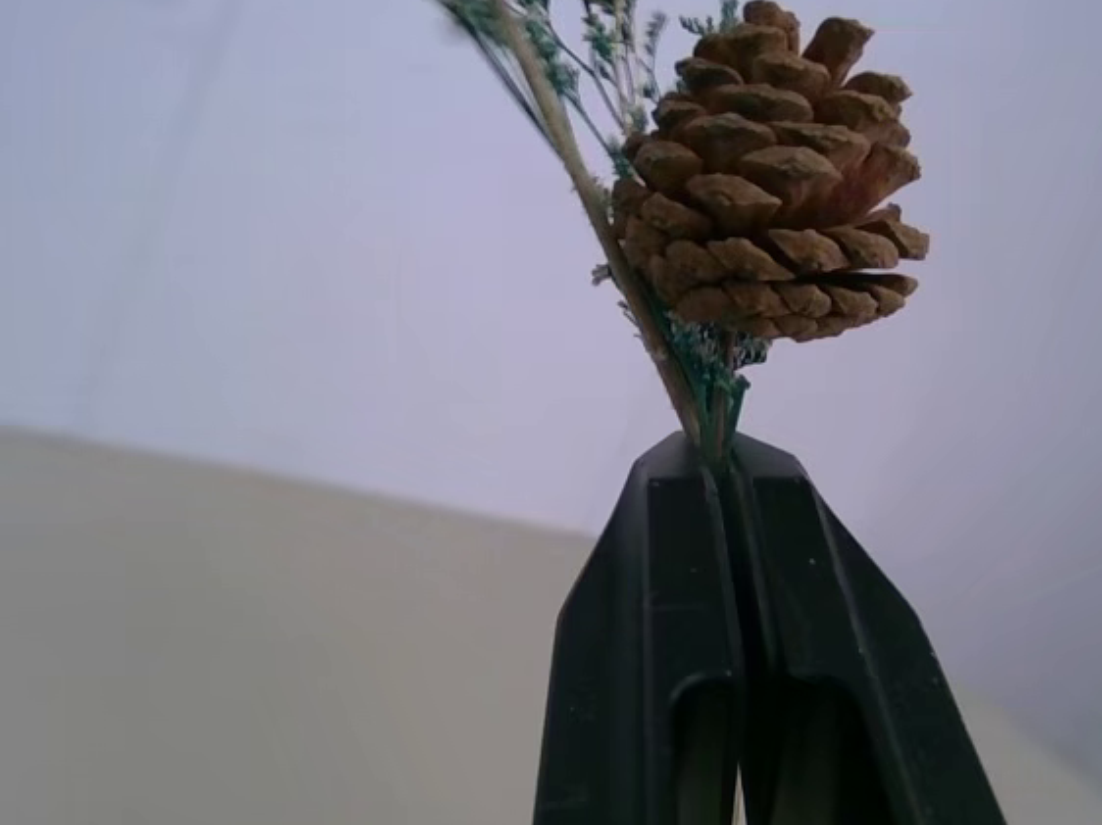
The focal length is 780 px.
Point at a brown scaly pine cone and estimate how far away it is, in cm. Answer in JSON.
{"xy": [759, 232], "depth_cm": 8.8}
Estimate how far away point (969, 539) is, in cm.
87.3
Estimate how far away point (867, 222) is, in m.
0.092
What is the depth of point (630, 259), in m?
0.096
